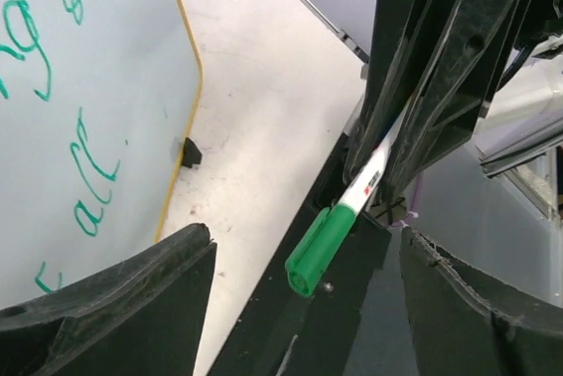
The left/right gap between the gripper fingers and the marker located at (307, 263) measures 0.1 centimeters to the right.
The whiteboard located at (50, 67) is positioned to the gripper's left.
